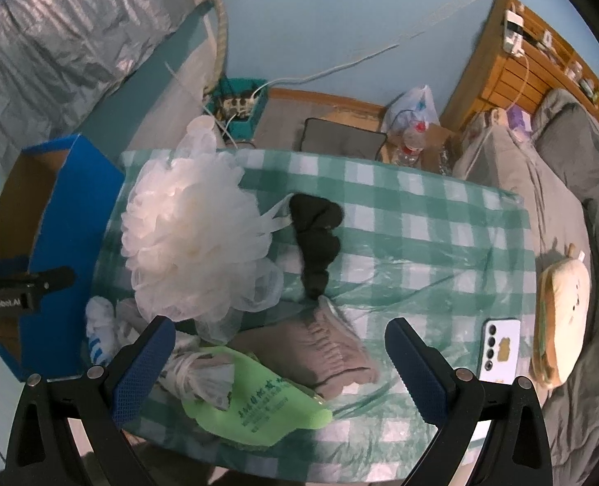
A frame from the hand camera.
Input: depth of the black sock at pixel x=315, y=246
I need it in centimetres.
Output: 23.6
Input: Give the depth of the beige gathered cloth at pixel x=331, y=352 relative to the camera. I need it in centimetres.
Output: 18.4
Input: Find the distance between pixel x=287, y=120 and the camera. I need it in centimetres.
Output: 118.3
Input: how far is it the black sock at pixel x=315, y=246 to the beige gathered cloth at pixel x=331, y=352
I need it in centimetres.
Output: 9.8
